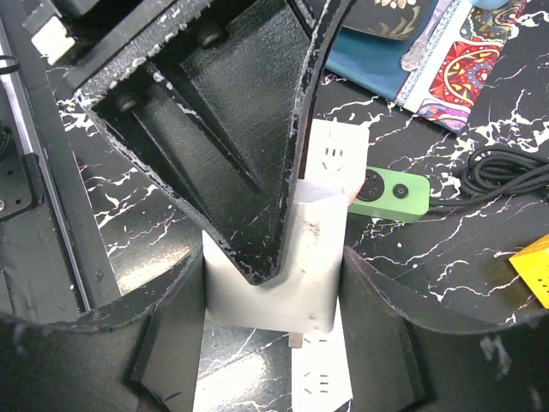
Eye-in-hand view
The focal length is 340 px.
**If the gripper sweeps from the far left of the camera view to the far right, does it pass the plug @ 338,145 after or before passing its current position?**
After

**Which way, left or right, would I slide the gripper in a photo edit to move it away from the plug @ 338,145?**
Left

